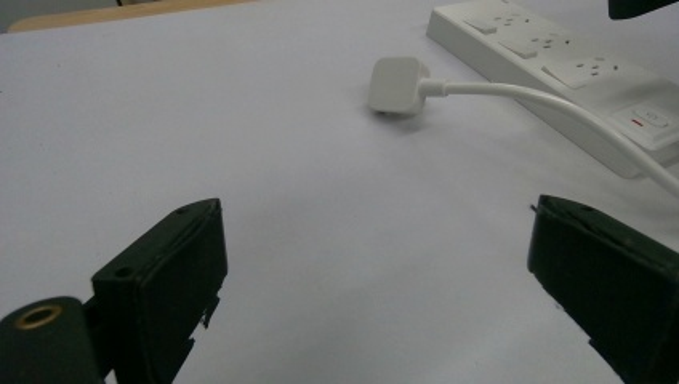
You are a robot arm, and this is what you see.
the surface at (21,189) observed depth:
195 mm
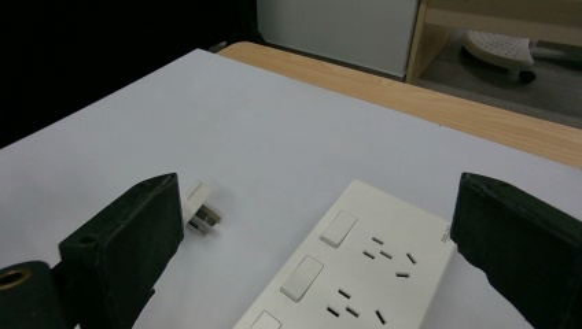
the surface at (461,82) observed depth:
1434 mm
